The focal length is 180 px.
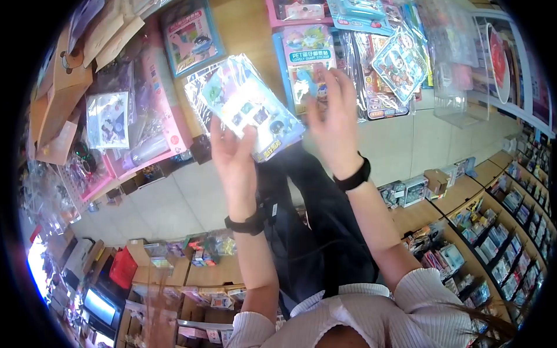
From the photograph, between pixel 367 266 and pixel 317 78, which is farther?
pixel 367 266

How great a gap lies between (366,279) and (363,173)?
0.27m

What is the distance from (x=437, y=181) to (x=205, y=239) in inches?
83.04

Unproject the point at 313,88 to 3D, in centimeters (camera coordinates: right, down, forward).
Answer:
(5.3, -13.4, 25.5)

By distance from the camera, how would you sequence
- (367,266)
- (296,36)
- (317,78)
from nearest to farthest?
1. (296,36)
2. (317,78)
3. (367,266)

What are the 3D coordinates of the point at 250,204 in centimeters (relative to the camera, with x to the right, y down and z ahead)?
(-4.3, 4.8, 27.7)

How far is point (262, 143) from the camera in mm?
259

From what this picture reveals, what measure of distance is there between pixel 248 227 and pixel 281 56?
0.27m

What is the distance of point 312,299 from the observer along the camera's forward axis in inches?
13.02

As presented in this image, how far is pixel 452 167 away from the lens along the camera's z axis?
4.023 ft

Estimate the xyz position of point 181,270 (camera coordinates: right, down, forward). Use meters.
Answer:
(-0.899, 0.870, 1.295)

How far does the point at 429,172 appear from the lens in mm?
1252

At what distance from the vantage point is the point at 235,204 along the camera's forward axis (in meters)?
0.26

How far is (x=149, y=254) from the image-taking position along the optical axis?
4.249 ft

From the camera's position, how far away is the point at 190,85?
0.842 feet

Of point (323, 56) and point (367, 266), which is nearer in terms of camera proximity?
point (323, 56)

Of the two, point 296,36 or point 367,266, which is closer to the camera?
point 296,36

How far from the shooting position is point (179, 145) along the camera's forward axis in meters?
0.27

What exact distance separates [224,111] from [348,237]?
436mm

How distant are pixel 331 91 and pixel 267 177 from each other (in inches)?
17.57

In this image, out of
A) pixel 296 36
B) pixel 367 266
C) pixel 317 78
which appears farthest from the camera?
pixel 367 266

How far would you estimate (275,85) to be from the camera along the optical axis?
290 millimetres

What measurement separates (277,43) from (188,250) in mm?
1543
